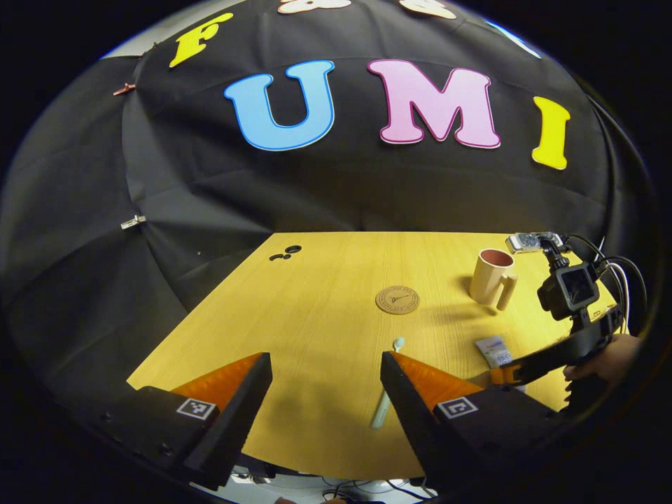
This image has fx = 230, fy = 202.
### Report the depth value at the toothbrush @ (x=381, y=413).
21.6 cm

### Who's closer to the camera, the surface at (x=423, y=265) or the surface at (x=251, y=318)?
the surface at (x=251, y=318)

### I'm checking: the surface at (x=474, y=357) further than 43 cm from the camera? True or false?
false

### Of the two, the surface at (x=306, y=257) and the surface at (x=344, y=284), which is closest to the camera?
the surface at (x=344, y=284)

### Relative to the surface at (x=346, y=389), how far back does the surface at (x=192, y=314) sit?
16.6 cm

